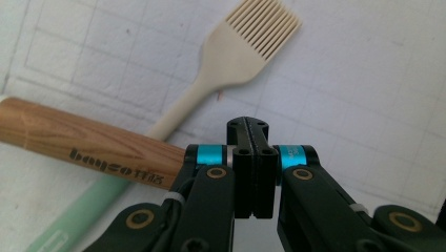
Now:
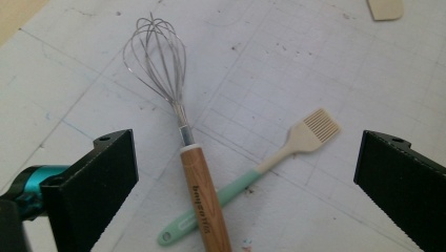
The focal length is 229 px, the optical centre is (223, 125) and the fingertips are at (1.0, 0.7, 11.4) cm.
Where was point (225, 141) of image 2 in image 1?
[83, 91]
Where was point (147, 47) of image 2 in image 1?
out of view
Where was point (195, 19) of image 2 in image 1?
out of view
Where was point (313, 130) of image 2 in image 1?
[248, 38]
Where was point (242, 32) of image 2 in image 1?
out of view
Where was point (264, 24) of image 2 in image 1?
out of view
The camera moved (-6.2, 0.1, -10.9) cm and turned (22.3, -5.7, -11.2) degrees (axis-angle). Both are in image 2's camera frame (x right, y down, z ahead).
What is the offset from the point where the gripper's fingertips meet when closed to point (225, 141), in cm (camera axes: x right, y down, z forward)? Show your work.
Same point in image 1: (83, 91)
Lens distortion: small
Without the rotation = (83, 91) rotated by (-22.3, 5.7, 11.2) degrees = (113, 157)
Shift in x = 113 - 225 = -112 px
Pixels from centre = 113 - 223 = -110 px
Depth = (focal length * move right - pixels from centre * move ahead) / shift = (229 * (-6.2) - (-110) * (-10.9)) / (-112) = (-1419.8 - 1199) / (-112) = -2618.8 / (-112) = 23.4 cm
Right of the camera = (x - centre x) * depth / focal length = (225 - 223) * 23.4 / 229 = 0.2 cm
Down from the camera = (y - centre y) * depth / focal length = (141 - 125) * 23.4 / 229 = 1.6 cm
Offset = (right, down, depth) - fingertips = (0.2, 1.6, 23.4) - (1.0, 0.7, 11.4) = (-0.8, 0.9, 12.0) cm
Between the fingers? no
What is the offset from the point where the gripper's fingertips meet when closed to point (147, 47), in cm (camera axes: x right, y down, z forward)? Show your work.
Same point in image 1: out of view, so can't triangulate
Depth ≈ 27.0 cm
Right of the camera = (x - centre x) * depth / focal length = (147 - 223) * 27.0 / 229 = -9.0 cm
Down from the camera = (y - centre y) * depth / focal length = (47 - 125) * 27.0 / 229 = -9.2 cm
Offset = (right, down, depth) - fingertips = (-9.0, -9.2, 27.0) - (1.0, 0.7, 11.4) = (-10.0, -9.9, 15.6) cm
Between the fingers? no
